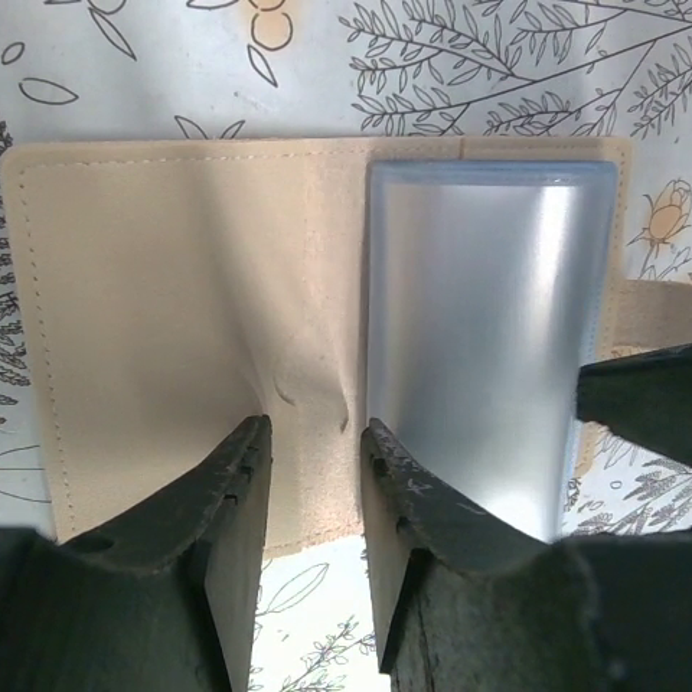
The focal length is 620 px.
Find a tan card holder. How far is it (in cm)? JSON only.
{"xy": [189, 241], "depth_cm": 13.1}
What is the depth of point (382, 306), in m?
0.149
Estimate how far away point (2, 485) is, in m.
0.133
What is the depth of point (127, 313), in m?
0.131
